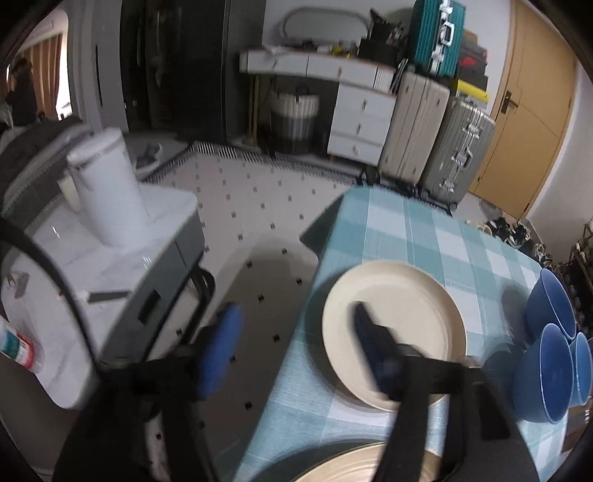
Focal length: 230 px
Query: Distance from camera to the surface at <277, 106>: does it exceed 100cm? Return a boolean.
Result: true
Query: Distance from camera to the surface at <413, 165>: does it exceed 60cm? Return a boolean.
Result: true
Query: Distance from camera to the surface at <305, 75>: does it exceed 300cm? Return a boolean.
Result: false
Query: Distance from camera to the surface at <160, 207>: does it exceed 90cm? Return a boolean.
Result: false
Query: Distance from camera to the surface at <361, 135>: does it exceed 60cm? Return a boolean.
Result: true
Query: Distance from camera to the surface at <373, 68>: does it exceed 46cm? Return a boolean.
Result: true
